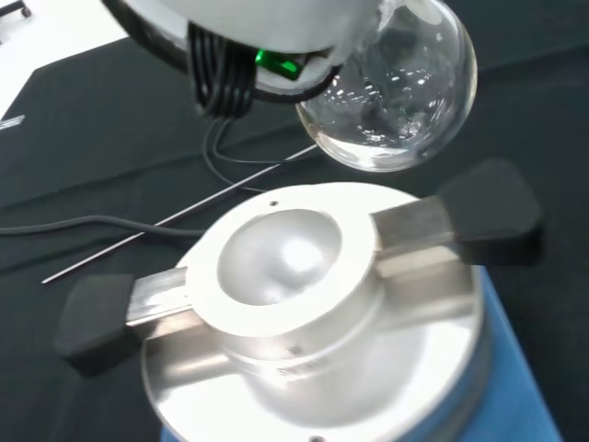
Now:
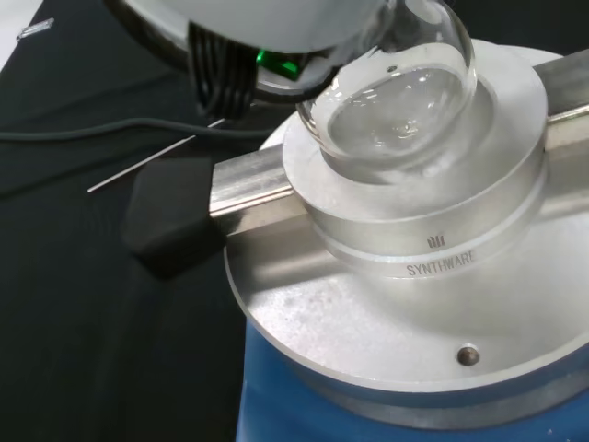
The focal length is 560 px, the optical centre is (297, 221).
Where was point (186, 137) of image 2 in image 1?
[136, 233]
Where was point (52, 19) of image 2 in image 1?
[23, 116]
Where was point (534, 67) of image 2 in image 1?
[370, 214]
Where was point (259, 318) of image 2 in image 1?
[163, 410]
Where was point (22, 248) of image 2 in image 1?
out of view
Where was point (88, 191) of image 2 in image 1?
[43, 282]
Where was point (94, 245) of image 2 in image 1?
[45, 334]
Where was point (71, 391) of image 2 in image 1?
out of view
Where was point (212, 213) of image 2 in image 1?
[128, 322]
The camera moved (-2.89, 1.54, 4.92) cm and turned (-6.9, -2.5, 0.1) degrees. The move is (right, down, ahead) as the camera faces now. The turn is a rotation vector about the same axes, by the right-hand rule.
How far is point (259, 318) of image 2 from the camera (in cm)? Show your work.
In image 1: (163, 410)
Lens distortion: small
Corrected for the turn = (163, 410) rotated by (6.9, 2.5, -0.1) degrees = (193, 336)
Disparity in x = 193 − 259 = -66 px
Pixels from centre = 193 − 297 = -104 px
Depth = (focal length × move right − pixels from centre × move ahead) ÷ disparity = (560 × (-2.89) − (-104) × 4.92) ÷ (-66) = (-1618.4 − (-511.68)) ÷ (-66) = -1106.72 ÷ (-66) = 16.8 cm
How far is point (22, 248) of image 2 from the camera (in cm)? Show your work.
In image 1: out of view, so can't triangulate
Estimated depth ≈ 38.9 cm
